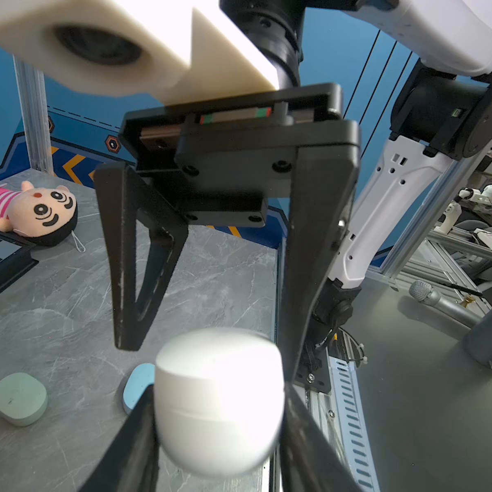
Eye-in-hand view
Question: To get the pale green case at 18,398 out of the picture by the longest sideways route, do I slide it left or right?
Answer: right

Question: Assuming x increases rightward, does the pale green case at 18,398 have a smaller x-coordinate than the image's centre pixel?
Answer: yes

